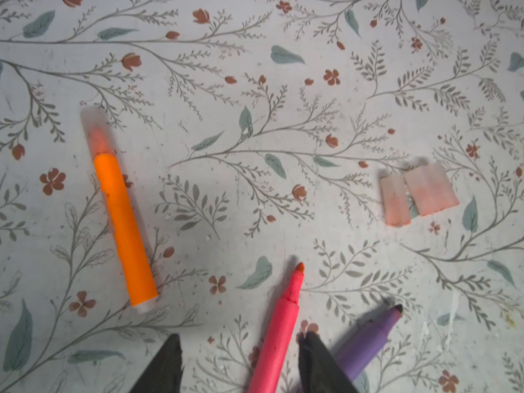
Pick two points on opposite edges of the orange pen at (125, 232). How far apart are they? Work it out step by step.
True size ≈ 14.0 cm
Opposite edges: (91, 106), (147, 310)
Apparent size = √((147 − 91)² + (310 − 106)²) = 212 px
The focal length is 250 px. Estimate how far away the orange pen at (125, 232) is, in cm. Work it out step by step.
Depth = focal length × true size / apparent size = 250 × 14.0 / 212 = 16.5 cm
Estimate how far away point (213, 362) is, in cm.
15.7
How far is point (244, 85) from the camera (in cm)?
21.1
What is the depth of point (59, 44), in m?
0.196
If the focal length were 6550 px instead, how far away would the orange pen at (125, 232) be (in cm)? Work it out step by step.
Depth = focal length × true size / apparent size = 6550 × 14.0 / 212 = 432.5 cm
